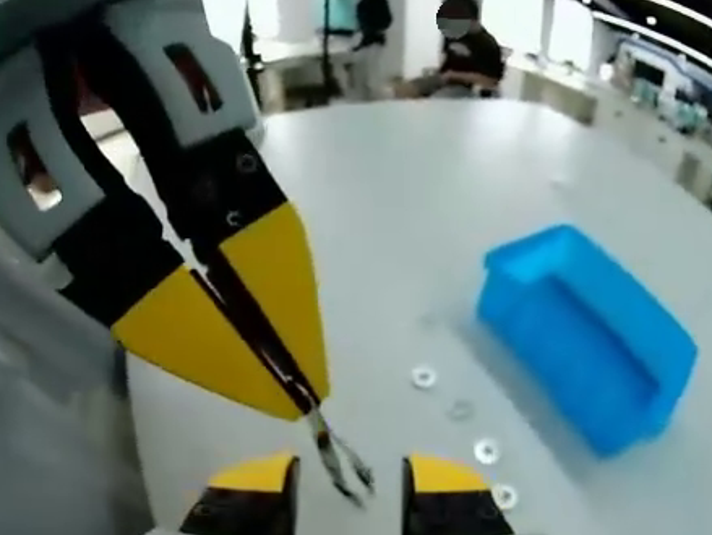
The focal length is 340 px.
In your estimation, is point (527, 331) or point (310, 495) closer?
point (310, 495)

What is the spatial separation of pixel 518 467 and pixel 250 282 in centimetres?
19.3

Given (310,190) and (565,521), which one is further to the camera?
(310,190)

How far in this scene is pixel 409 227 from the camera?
34.3cm

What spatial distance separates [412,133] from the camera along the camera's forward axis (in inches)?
22.01

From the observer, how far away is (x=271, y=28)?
2.746 meters

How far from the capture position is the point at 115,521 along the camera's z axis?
0.123 m

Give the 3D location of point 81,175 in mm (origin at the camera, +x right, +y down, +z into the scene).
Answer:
(-56, -20, 52)

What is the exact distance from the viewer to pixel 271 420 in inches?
7.43

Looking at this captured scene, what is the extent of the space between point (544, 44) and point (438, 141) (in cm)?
477.4

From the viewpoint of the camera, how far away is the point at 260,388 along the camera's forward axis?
0.070 m

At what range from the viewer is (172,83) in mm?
61

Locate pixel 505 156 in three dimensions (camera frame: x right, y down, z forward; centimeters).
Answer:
(24.8, -18.7, 51.3)

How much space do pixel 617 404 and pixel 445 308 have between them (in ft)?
0.491

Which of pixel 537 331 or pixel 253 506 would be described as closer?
pixel 253 506

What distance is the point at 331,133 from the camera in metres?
0.549

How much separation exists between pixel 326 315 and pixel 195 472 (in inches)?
5.73
